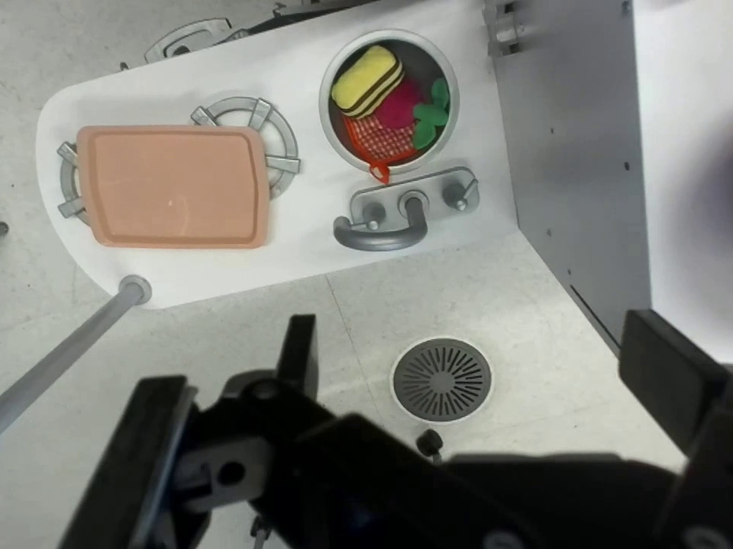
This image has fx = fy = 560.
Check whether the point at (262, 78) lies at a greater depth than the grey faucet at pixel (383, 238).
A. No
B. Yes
B
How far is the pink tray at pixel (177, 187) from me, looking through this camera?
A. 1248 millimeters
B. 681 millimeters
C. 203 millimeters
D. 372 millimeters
B
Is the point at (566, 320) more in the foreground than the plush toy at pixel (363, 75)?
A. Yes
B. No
B
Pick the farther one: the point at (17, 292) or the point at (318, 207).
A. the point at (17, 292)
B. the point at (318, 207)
A
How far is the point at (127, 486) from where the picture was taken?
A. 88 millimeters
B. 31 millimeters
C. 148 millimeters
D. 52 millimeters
A
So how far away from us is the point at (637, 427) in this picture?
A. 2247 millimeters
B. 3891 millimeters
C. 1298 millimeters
C
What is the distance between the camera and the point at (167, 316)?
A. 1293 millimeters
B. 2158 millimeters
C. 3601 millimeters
A
